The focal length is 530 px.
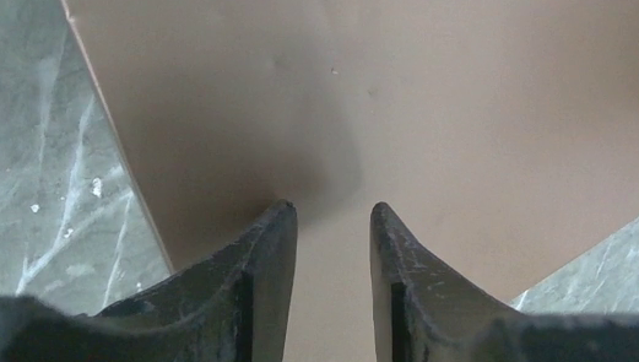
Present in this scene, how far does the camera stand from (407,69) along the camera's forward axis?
0.508 ft

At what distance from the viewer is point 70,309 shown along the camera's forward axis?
0.205 m

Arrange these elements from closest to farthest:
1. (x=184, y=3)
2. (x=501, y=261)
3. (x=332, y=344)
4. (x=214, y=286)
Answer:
1. (x=214, y=286)
2. (x=184, y=3)
3. (x=332, y=344)
4. (x=501, y=261)

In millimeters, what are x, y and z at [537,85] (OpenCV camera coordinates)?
(78, -34, 182)

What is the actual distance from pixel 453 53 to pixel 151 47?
0.089 metres

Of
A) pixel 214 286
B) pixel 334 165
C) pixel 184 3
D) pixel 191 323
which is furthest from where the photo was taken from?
pixel 334 165

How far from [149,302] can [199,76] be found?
0.065m

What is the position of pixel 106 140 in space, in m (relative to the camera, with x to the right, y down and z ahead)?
(-0.073, -0.014, 0.187)

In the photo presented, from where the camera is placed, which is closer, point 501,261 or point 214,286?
point 214,286

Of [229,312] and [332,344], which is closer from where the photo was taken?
[229,312]

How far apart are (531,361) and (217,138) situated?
115mm

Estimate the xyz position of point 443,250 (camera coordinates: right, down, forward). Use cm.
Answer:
(4.5, 2.5, 18.9)

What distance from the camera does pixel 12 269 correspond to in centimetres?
19.0

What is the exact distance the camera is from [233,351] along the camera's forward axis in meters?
0.082

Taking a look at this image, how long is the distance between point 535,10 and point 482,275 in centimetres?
10.0

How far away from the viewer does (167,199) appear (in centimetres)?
13.9

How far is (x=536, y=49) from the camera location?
0.176m

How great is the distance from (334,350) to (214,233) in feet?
0.209

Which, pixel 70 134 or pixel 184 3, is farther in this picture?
pixel 70 134

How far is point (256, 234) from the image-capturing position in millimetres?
115

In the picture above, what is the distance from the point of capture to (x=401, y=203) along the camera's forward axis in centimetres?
17.3

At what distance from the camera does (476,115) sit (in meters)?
0.174

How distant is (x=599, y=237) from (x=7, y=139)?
23.8 centimetres
